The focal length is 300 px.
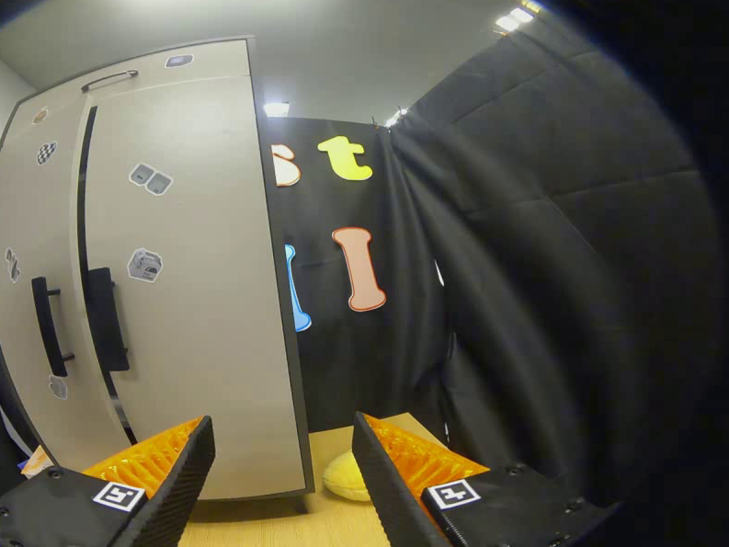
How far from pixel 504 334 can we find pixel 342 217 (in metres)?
0.711

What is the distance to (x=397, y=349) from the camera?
1.061m

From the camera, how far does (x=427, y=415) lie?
107.5cm

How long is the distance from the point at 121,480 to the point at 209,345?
28.5cm

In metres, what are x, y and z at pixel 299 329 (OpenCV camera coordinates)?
(-0.195, 0.194, 0.856)

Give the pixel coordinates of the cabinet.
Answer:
(189, 326)

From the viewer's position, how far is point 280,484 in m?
0.368

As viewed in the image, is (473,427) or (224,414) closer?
(224,414)

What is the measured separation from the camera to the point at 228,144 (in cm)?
31.9

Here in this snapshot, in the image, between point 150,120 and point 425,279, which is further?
point 425,279

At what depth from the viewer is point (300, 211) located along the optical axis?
96.2 centimetres

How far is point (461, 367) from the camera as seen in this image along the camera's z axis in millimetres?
1052

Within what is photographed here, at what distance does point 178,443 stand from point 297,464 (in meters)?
0.402

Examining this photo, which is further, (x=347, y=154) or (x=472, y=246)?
(x=347, y=154)

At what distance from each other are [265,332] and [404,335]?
2.643 ft

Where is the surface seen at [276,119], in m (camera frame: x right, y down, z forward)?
(-0.324, -0.763, 1.065)

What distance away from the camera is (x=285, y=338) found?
0.361m

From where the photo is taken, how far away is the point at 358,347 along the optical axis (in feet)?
3.194
